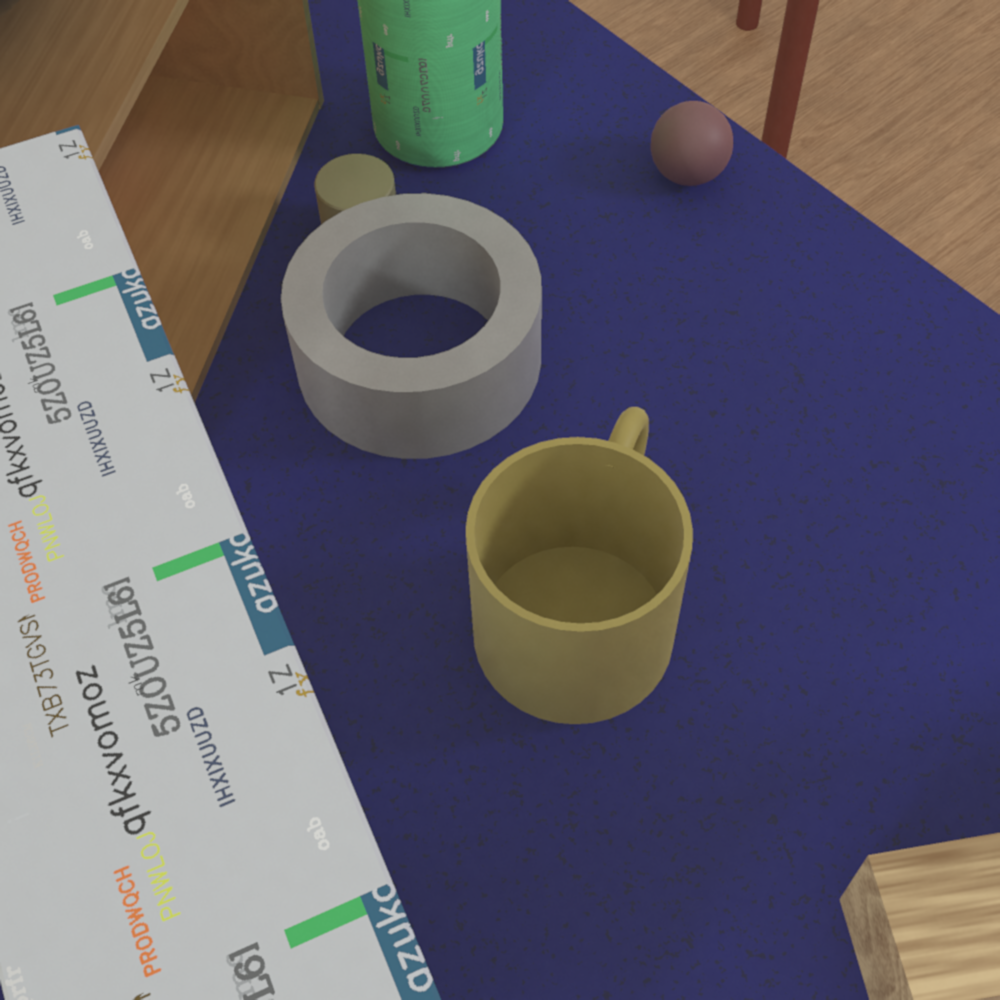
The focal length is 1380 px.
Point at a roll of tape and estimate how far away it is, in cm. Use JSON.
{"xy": [408, 263], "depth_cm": 63.0}
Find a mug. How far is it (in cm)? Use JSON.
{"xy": [578, 566], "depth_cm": 56.3}
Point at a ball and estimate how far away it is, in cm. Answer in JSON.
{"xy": [691, 143], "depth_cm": 65.1}
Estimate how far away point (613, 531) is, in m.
0.551
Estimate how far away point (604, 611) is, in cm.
55.2
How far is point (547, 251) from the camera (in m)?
0.661
